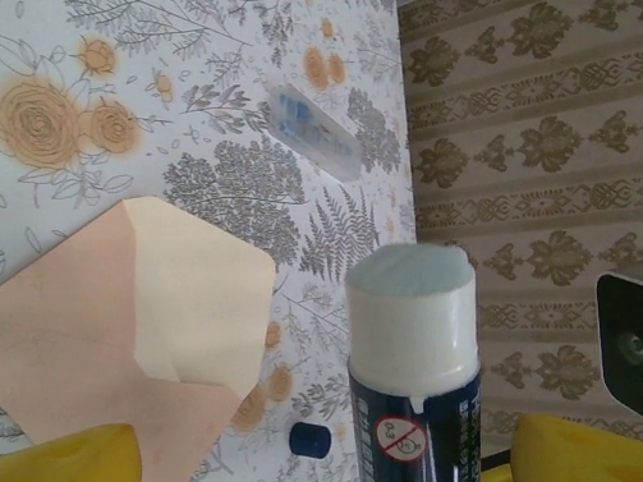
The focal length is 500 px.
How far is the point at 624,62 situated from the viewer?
58.1 centimetres

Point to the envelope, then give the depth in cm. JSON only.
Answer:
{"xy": [65, 350], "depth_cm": 23.9}

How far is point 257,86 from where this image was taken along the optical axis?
395mm

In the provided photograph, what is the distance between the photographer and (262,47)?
405mm

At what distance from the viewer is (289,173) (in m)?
0.420

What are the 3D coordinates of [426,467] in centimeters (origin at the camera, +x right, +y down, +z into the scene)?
(1.9, 4.0, 8.7)

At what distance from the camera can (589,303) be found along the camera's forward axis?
59.6cm

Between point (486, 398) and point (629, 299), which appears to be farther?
point (486, 398)

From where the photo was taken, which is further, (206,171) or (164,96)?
(206,171)

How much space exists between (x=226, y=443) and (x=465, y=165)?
494 millimetres

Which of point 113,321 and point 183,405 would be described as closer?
point 113,321

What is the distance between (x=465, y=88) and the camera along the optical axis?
2.224ft

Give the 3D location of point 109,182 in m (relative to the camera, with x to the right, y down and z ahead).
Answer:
(-0.117, -0.032, 0.274)

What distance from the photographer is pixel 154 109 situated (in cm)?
30.5

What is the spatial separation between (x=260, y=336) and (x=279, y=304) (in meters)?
0.034

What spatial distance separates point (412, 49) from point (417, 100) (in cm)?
7.4

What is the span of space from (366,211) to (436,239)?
201 mm

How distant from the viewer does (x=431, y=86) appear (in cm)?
70.3
